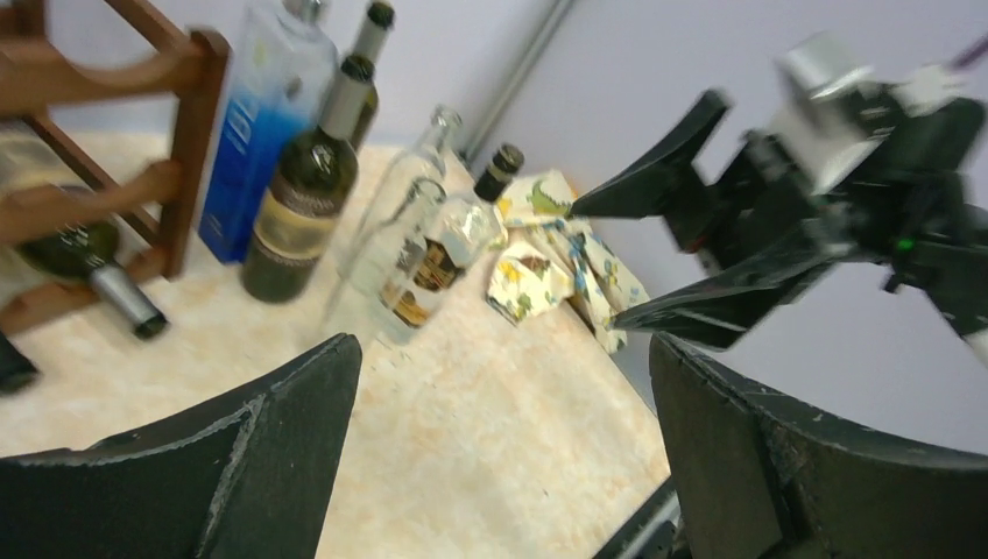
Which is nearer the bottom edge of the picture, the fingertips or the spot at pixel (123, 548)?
the spot at pixel (123, 548)
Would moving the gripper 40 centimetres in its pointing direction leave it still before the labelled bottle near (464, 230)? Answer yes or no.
no
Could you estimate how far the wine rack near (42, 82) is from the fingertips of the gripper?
32.5 centimetres
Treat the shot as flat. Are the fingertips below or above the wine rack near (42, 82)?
below
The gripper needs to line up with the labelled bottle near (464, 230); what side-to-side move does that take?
left 3.9 centimetres
